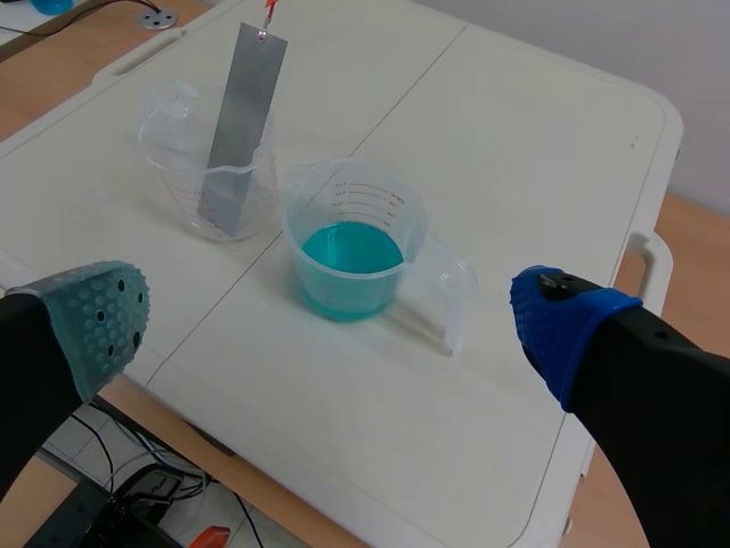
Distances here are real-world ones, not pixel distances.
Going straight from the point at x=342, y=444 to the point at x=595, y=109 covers 44.2 cm.
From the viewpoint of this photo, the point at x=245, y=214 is 34.0 cm away.
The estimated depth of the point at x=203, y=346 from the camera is 31.6 cm.
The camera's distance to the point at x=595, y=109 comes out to 48.7 cm.
